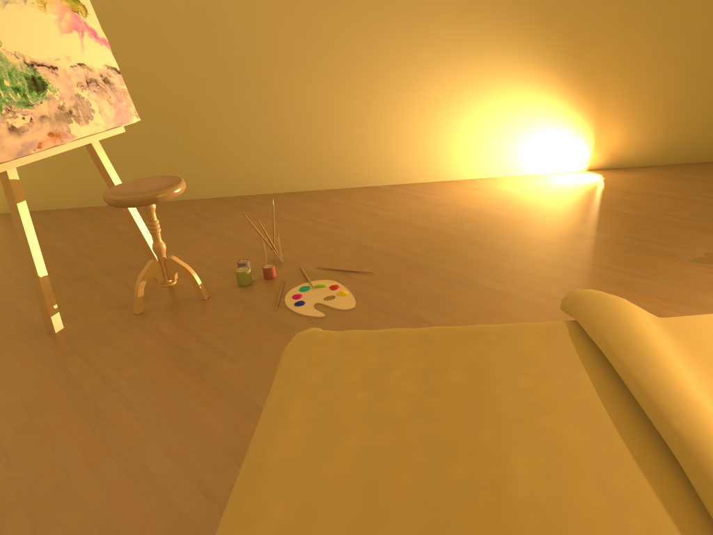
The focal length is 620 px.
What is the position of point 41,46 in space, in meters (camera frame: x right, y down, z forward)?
(-1.41, -0.99, 2.76)

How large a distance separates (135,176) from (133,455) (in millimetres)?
3011

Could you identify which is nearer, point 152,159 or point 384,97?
point 384,97

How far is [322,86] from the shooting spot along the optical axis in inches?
161

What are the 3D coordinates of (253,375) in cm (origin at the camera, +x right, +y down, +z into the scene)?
(-37, 39, 223)

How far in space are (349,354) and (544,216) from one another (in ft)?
7.45

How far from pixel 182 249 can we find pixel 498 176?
2151 mm

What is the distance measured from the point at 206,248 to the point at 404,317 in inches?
58.2

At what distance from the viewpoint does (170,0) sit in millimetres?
3960

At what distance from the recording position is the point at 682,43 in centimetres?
380

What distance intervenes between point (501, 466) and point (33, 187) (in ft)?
14.7

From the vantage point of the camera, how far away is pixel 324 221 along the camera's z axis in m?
3.74

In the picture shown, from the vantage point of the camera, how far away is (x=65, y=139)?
110 inches

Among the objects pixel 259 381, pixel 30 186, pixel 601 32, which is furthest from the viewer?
pixel 30 186

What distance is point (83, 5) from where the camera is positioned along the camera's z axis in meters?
3.02

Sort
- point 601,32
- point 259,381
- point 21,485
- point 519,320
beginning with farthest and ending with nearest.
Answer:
1. point 601,32
2. point 519,320
3. point 259,381
4. point 21,485

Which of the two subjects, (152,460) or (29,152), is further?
(29,152)

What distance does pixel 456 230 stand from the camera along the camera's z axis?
133 inches

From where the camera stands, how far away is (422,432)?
46.6 inches

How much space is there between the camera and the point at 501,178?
4.18m

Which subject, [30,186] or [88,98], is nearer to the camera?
[88,98]

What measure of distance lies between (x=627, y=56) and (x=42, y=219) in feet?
13.4

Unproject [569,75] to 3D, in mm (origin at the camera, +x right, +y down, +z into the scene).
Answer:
(1358, -1220, 3929)
